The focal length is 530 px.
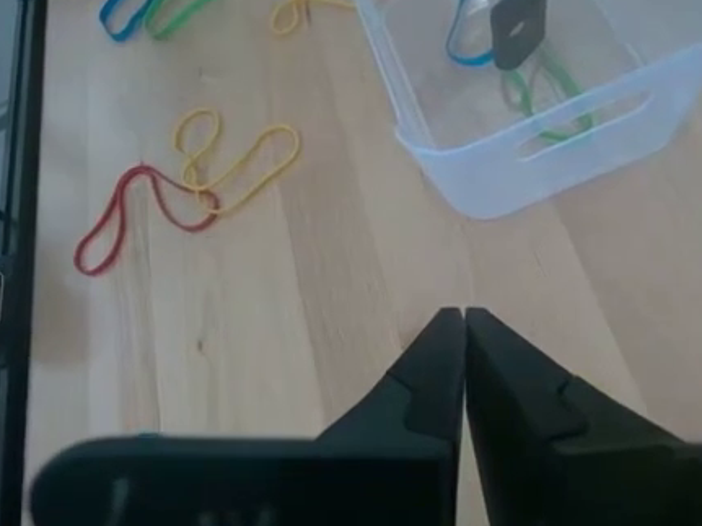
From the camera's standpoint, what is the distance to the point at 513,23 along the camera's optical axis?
0.868ft

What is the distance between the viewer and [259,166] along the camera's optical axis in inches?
12.98

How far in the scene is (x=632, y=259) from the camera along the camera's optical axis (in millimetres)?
228

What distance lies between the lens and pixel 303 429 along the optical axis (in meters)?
0.26

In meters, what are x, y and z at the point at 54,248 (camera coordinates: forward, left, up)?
(0.371, 0.194, 0.010)

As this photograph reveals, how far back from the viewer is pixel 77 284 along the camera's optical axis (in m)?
0.35

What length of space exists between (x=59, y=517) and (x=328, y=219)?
0.863 feet

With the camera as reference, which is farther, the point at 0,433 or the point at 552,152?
the point at 0,433

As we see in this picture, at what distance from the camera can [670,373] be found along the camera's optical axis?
207 mm

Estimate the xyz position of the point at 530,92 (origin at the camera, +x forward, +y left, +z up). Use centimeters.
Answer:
(27.6, -9.7, 9.3)

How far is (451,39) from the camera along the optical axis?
30.7cm

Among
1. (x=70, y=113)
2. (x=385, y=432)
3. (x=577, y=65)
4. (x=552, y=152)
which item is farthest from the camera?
(x=70, y=113)

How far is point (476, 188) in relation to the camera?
8.89 inches

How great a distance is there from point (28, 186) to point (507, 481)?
0.42m

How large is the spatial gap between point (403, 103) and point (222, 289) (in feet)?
0.49

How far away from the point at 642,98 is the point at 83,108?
381 mm

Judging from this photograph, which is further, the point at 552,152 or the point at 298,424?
the point at 298,424

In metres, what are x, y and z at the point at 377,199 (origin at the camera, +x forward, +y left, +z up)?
(0.290, -0.015, 0.035)

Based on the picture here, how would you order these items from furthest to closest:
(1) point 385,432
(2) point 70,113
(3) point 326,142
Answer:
(2) point 70,113
(3) point 326,142
(1) point 385,432

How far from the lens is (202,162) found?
1.143 feet

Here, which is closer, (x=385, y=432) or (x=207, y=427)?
(x=385, y=432)

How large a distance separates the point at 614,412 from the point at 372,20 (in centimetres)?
32.4

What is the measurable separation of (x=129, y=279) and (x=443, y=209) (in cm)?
19.6
